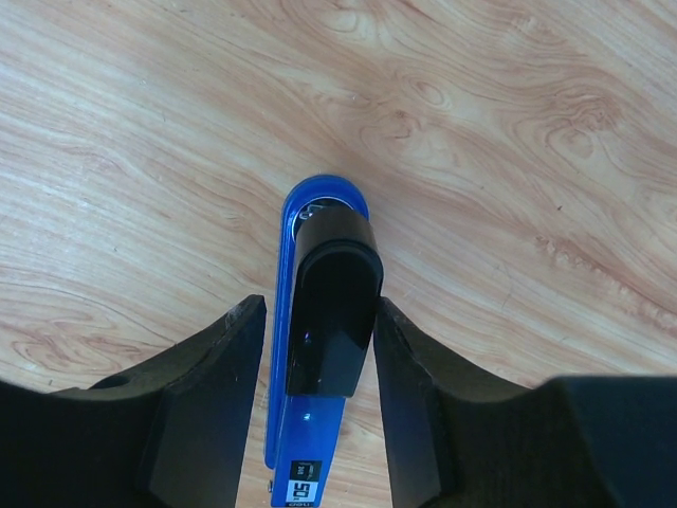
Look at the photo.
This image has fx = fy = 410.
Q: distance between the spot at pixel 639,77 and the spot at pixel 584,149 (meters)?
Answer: Approx. 0.036m
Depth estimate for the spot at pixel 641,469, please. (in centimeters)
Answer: Approx. 2.9cm
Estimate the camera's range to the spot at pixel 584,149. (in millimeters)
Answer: Approx. 184mm
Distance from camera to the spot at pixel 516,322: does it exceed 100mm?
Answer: Yes
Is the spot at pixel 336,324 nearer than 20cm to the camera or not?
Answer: Yes
